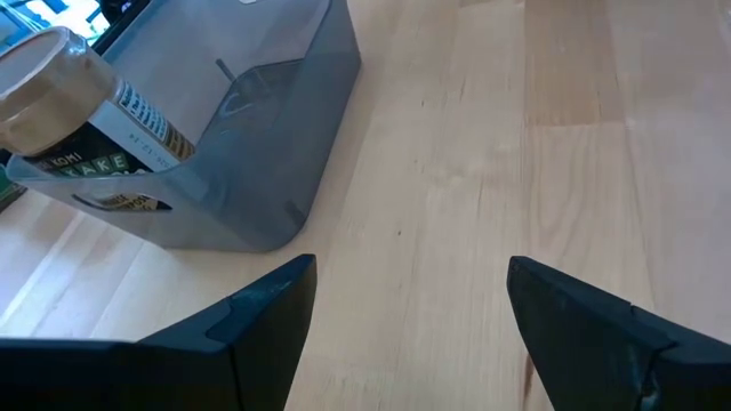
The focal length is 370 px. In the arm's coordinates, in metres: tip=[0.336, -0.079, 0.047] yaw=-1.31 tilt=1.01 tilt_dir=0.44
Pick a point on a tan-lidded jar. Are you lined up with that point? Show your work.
Tan-lidded jar: pixel (82, 126)
Where the gripper would land if lowered vertically: (433, 336)
Gap right in the image ≈ -0.131 m
Gap up in the image ≈ 0.075 m
Image right, in the arm's axes = (cos(yaw), sin(yaw)) = (cos(-1.31), sin(-1.31)) = (0.258, -0.966)
Image up, in the arm's axes = (-sin(yaw), cos(yaw)) = (0.966, 0.258)
Move = gap right · image right + gap up · image up = -0.131 · (0.258, -0.966) + 0.075 · (0.966, 0.258) = (0.039, 0.146) m
Target = tip + move = (0.336, -0.079) + (0.039, 0.146) = (0.375, 0.067) m
Length of the move = √(0.039² + 0.146²) = 0.151 m
Lined up (within 0.02 m)? 0.151 ≥ 0.02, so no
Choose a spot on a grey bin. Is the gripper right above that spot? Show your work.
Grey bin: pixel (242, 67)
Where the gripper would land if lowered vertically: (433, 336)
Gap right in the image ≈ -0.138 m
Gap up in the image ≈ 0.241 m
Image right, in the arm's axes = (cos(yaw), sin(yaw)) = (cos(-1.31), sin(-1.31)) = (0.258, -0.966)
Image up, in the arm's axes = (-sin(yaw), cos(yaw)) = (0.966, 0.258)
Move = gap right · image right + gap up · image up = -0.138 · (0.258, -0.966) + 0.241 · (0.966, 0.258) = (0.197, 0.195) m
Target = tip + move = (0.336, -0.079) + (0.197, 0.195) = (0.533, 0.116) m
Length of the move = √(0.197² + 0.195²) = 0.277 m
Lined up (within 0.02 m)? 0.277 ≥ 0.02, so no
